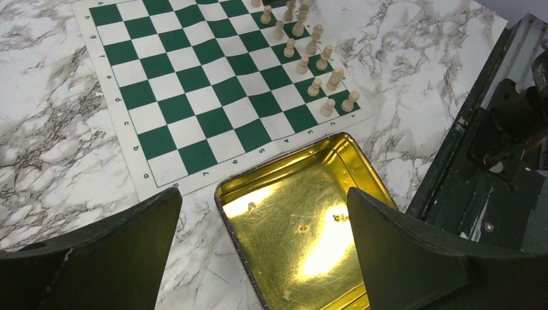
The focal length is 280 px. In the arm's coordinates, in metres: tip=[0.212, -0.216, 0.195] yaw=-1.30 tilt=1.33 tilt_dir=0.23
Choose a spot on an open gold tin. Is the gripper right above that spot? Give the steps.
Open gold tin: at (291, 246)
Where the gripper would land: (245, 245)
Offset right in the image ≈ 0.052 m
Offset up in the image ≈ 0.000 m
Image right, in the arm's axes = (cos(yaw), sin(yaw)) = (cos(-1.30), sin(-1.30)) = (0.267, -0.964)
Image up, in the arm's axes = (-sin(yaw), cos(yaw)) = (0.964, 0.267)
Move = offset right * image right + offset up * image up = 0.052 * (0.267, -0.964) + 0.000 * (0.964, 0.267) = (0.014, -0.050) m
Target = tip + move = (0.212, -0.216) + (0.014, -0.050) = (0.226, -0.266) m
Length of the move = sqrt(0.014^2 + (-0.050)^2) = 0.052 m
Lined up (within 0.02 m)? 0.052 >= 0.02, so no
